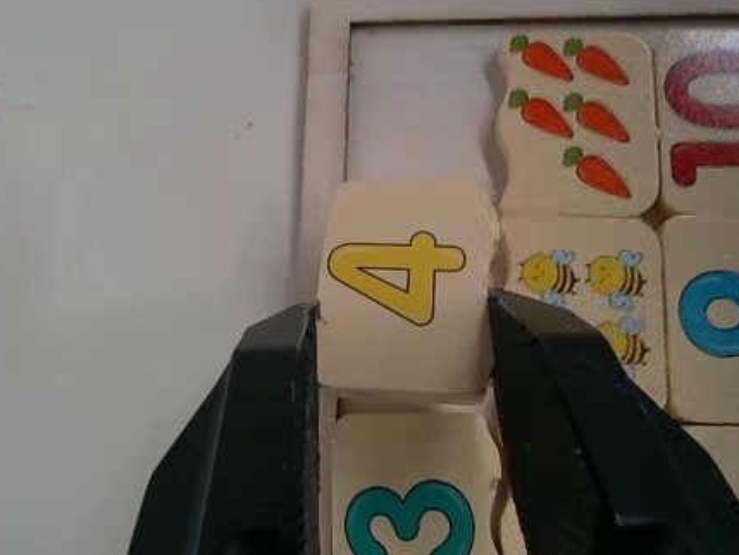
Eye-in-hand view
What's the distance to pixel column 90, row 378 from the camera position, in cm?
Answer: It's 13.8 centimetres away.
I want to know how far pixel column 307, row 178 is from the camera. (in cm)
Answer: Its depth is about 13.9 centimetres.
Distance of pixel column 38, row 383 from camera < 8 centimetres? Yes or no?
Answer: No
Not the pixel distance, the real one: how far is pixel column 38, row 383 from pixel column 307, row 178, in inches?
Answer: Just about 2.7 inches.
